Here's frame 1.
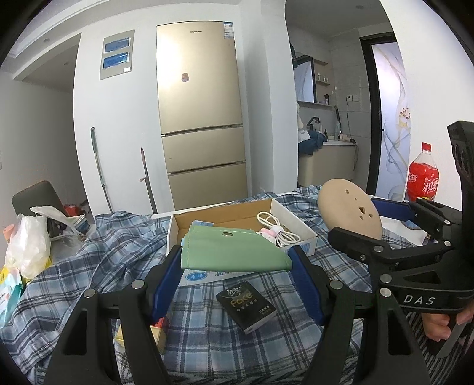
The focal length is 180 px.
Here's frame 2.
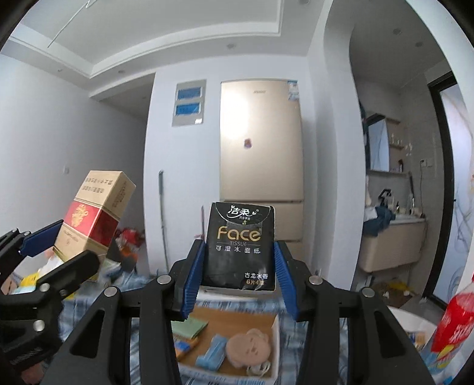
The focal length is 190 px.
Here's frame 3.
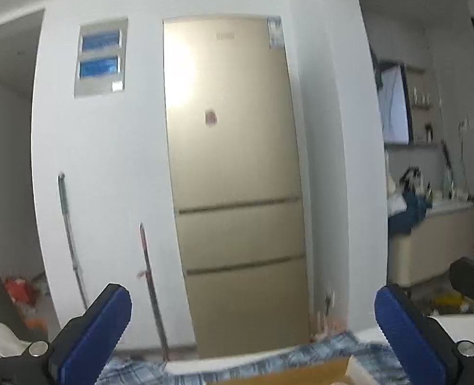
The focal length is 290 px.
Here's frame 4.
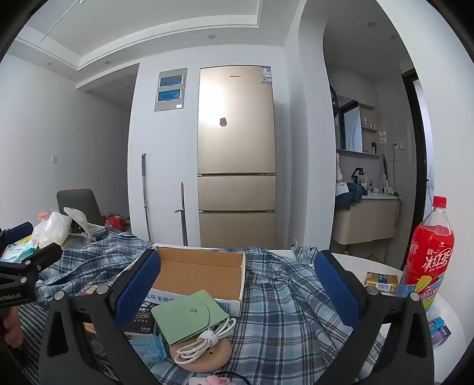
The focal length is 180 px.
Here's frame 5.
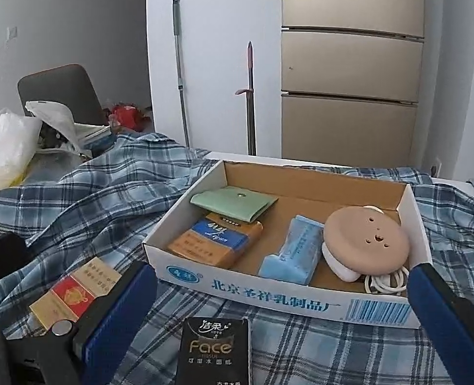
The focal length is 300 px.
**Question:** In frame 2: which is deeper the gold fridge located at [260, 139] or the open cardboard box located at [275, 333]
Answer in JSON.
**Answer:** {"result": "gold fridge"}

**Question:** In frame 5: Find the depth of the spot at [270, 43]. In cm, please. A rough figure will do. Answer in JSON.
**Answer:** {"result_cm": 144}

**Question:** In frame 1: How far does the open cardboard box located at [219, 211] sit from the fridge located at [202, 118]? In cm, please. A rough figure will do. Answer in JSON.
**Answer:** {"result_cm": 83}

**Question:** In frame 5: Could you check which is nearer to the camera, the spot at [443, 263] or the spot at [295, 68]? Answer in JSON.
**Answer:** {"result": "spot at [443, 263]"}

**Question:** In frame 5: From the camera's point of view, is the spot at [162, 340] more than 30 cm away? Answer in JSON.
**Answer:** {"result": false}

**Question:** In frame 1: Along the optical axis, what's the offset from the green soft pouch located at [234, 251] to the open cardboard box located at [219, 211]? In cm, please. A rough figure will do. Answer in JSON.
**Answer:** {"result_cm": 30}

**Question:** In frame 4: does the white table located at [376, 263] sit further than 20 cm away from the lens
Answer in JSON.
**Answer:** {"result": true}

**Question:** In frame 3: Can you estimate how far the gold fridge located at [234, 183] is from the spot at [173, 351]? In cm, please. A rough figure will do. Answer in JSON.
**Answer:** {"result_cm": 117}

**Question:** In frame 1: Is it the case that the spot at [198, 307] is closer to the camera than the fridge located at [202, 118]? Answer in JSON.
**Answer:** {"result": true}

